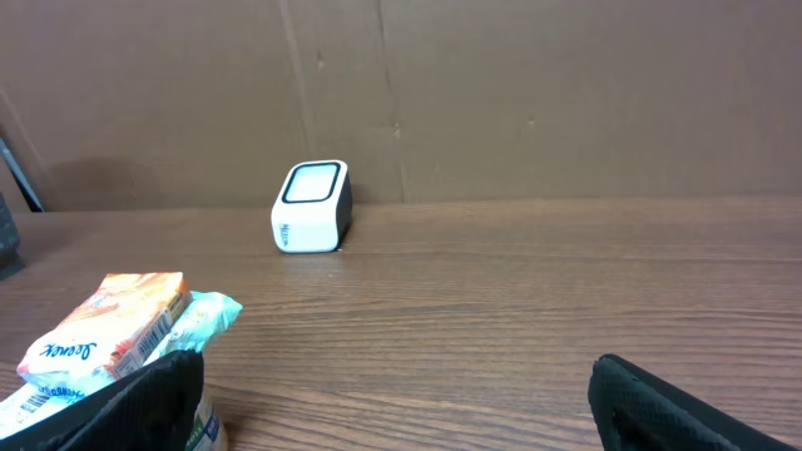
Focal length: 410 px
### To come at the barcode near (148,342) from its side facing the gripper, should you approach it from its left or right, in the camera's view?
Right

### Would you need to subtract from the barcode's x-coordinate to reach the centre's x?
No

